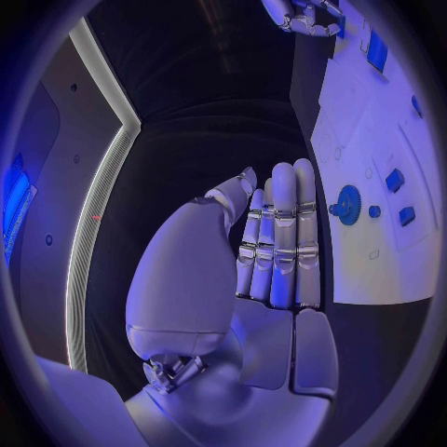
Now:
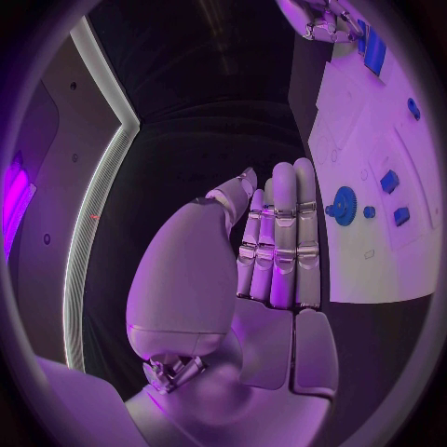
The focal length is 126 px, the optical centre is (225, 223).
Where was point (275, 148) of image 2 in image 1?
[277, 147]
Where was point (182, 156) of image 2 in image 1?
[183, 156]
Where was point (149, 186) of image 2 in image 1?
[150, 186]
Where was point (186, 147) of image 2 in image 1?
[187, 147]
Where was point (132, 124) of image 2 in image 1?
[133, 124]
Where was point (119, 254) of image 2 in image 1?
[121, 255]
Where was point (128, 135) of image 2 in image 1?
[130, 136]
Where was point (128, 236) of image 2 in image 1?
[130, 236]
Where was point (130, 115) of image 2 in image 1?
[131, 115]
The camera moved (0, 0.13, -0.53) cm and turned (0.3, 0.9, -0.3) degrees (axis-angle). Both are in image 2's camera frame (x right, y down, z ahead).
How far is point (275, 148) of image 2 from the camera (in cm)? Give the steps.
Same point in image 1: (277, 147)
Lens distortion: too large to triangulate
Depth by eye ≈ 63.0 cm
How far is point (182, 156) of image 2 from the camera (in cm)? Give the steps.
Same point in image 1: (183, 156)
Lens distortion: too large to triangulate
Depth by eye ≈ 80.2 cm
